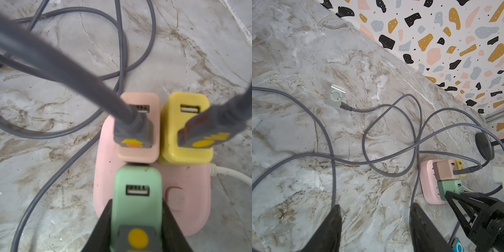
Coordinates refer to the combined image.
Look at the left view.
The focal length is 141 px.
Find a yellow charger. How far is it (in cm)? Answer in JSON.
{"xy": [186, 97], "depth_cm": 8.2}
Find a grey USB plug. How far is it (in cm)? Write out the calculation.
Position in the image: (138, 239)
Endpoints: (117, 238), (159, 238)
Apparent span = 159 - 117 = 42 px
Actual span ≈ 1.9 cm
Depth = focal length · actual span / apparent span = 141 · 1.9 / 42 = 6.4 cm
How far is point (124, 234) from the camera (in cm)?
6.4
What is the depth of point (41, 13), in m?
0.196
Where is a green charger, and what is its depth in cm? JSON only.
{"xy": [138, 176], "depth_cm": 7.3}
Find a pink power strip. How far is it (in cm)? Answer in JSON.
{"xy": [188, 185], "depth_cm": 10.4}
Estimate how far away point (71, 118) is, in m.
0.161
